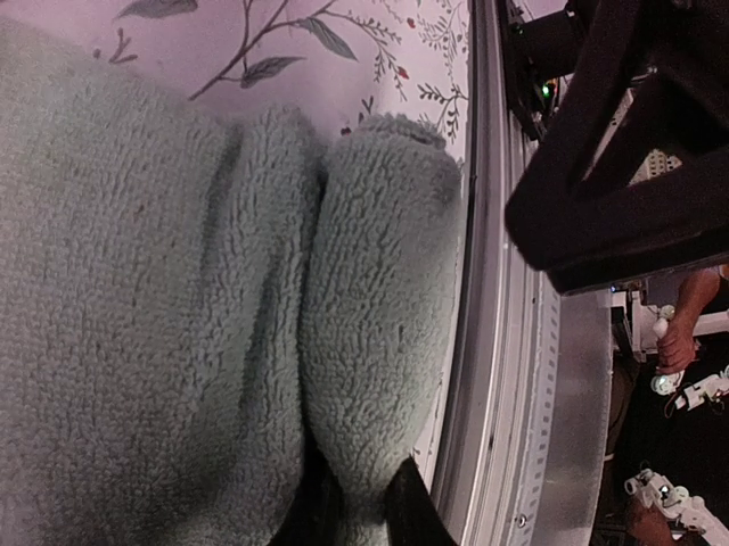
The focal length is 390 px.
distance from camera to the spot at pixel 155,485 (cm) ... 7
the spot at pixel 220,30 depth (cm) ... 10
the spot at pixel 517,176 z distance from camera (cm) ... 26
